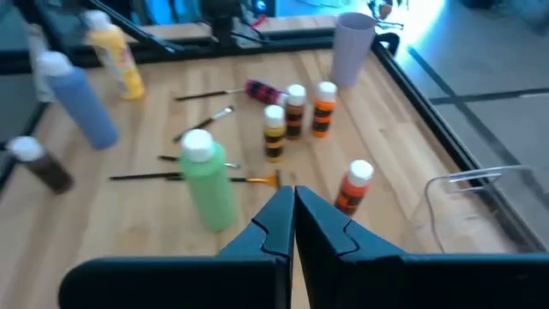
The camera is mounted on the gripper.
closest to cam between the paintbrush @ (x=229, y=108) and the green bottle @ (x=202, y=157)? green bottle
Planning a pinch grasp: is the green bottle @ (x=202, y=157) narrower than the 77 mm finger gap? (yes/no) Yes
